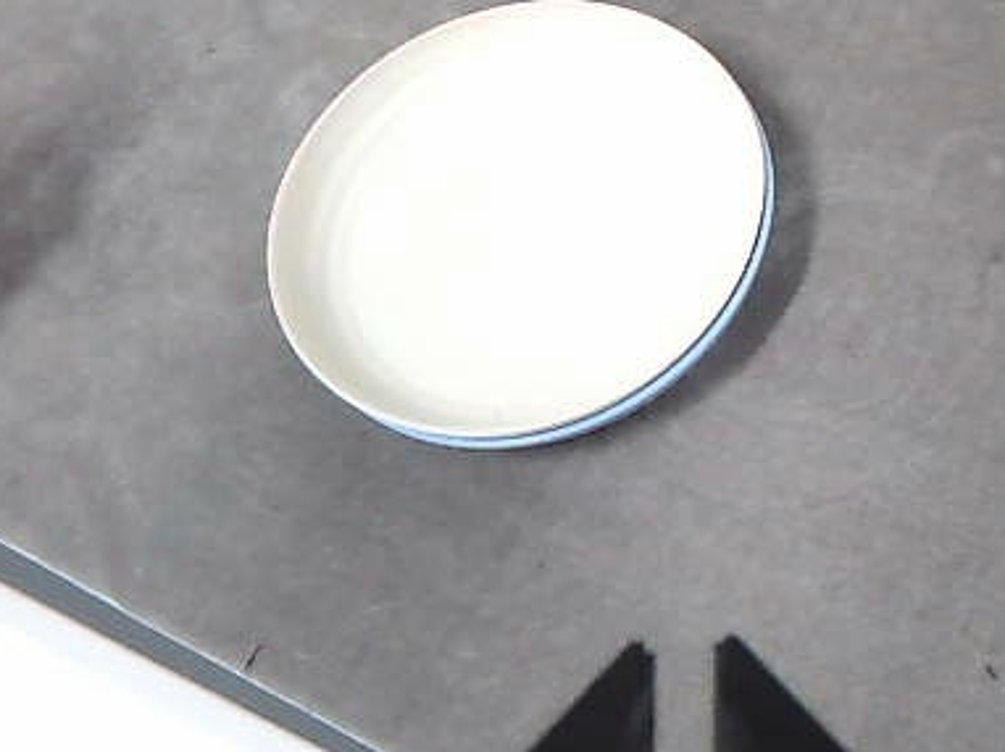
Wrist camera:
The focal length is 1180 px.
(1) For the white plate, is its width over 9 centimeters?
Solution: yes
(2) please estimate depth for the white plate
Solution: 48.9 centimeters
